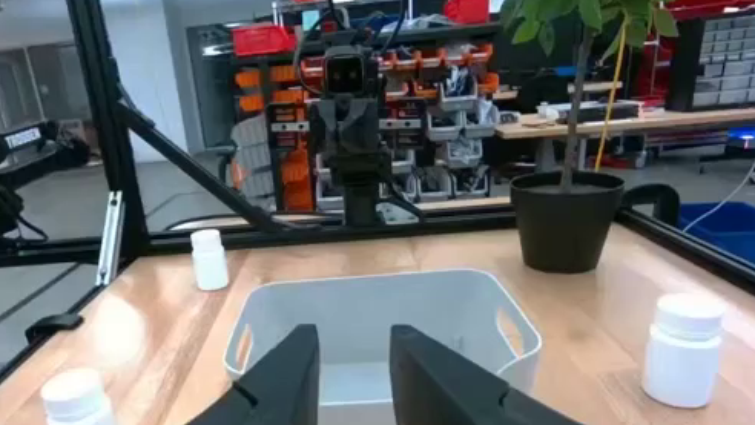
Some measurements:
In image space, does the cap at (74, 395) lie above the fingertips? No.
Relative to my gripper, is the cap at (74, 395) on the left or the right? My answer: left.
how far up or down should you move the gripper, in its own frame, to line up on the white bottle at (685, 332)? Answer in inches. Move the gripper 4.2in down.
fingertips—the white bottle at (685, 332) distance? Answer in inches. About 12.9in straight-line.
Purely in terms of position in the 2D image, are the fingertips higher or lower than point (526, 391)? In the 2D image, the fingertips appear higher than point (526, 391).
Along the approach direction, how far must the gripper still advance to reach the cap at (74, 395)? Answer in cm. Approx. 17.0cm.
